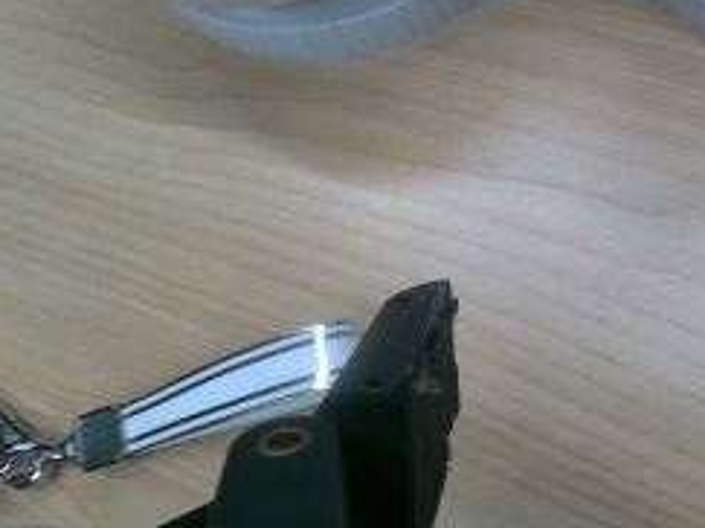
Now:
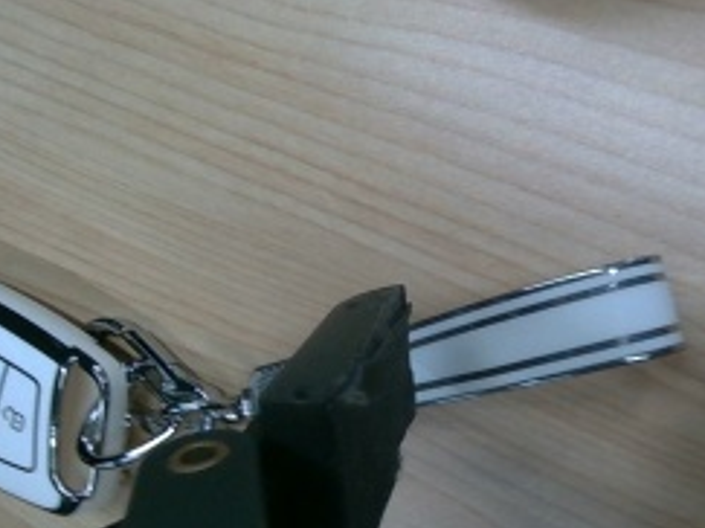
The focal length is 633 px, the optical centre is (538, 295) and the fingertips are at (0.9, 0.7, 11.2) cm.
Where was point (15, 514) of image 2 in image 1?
out of view
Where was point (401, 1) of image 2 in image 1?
[201, 153]
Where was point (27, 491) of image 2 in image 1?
out of view
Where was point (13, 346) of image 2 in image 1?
out of view
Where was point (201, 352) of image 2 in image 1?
[41, 411]
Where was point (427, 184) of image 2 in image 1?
[215, 279]
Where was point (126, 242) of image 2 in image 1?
out of view
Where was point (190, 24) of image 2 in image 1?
[48, 169]
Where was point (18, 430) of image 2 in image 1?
out of view
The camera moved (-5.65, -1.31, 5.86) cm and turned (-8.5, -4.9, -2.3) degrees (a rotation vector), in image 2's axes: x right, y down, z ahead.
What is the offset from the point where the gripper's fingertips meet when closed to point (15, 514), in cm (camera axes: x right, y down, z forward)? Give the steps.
Same point in image 1: out of view, so can't triangulate
Estimated depth: about 15.7 cm
Right of the camera = (x - centre x) * depth / focal length = (15 - 538) * 15.7 / 633 = -13.0 cm
Down from the camera = (y - centre y) * depth / focal length = (514 - 295) * 15.7 / 633 = 5.4 cm
From the fingertips = (right, down, depth) - fingertips = (-13.0, 5.4, 15.7) - (0.9, 0.7, 11.2) = (-13.9, 4.7, 4.5) cm
Between the fingers? no
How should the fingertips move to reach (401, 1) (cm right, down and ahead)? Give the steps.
Same point in image 1: (201, 153)
Lens distortion: small
Without the rotation = (201, 153) rotated by (8.5, 4.9, 2.3) degrees = (262, 46)
Parallax in x = 262 - 401 = -139 px
Pixels from centre = 262 - 538 = -276 px
Depth = (focal length * move right - pixels from centre * move ahead) / parallax = (633 * (-5.65) - (-276) * 5.86) / (-139) = (-3576.45 - (-1617.36)) / (-139) = -1959.09 / (-139) = 14.1 cm
Right of the camera = (x - centre x) * depth / focal length = (401 - 538) * 14.1 / 633 = -3.1 cm
Down from the camera = (y - centre y) * depth / focal length = (1 - 295) * 14.1 / 633 = -6.5 cm
From the fingertips = (right, down, depth) - fingertips = (-3.1, -6.5, 14.1) - (0.9, 0.7, 11.2) = (-4.0, -7.2, 2.9) cm
Between the fingers? no
